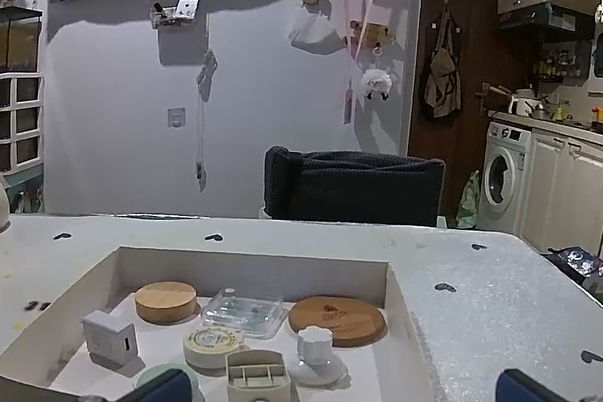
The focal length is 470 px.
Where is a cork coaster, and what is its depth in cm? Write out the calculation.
Pixel: (337, 317)
Edge pixels: (288, 318), (386, 325)
Span in the image = sqrt((386 - 288)^2 + (325 - 318)^2) = 98 px
Real span: about 9.8 cm
Depth = focal length * real span / span in the image = 470 * 9.8 / 98 = 47.0 cm
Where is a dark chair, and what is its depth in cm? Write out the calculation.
Pixel: (353, 187)
Edge pixels: (263, 182), (442, 193)
Span in the image = sqrt((442 - 263)^2 + (193 - 182)^2) = 179 px
Real span: about 37.0 cm
Depth = focal length * real span / span in the image = 470 * 37.0 / 179 = 97.2 cm
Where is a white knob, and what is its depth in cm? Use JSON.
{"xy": [315, 346], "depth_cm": 37.4}
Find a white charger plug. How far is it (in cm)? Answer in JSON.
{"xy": [110, 340], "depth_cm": 36.2}
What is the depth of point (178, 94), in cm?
125.8
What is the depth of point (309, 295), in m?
0.521
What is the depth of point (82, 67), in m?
1.189
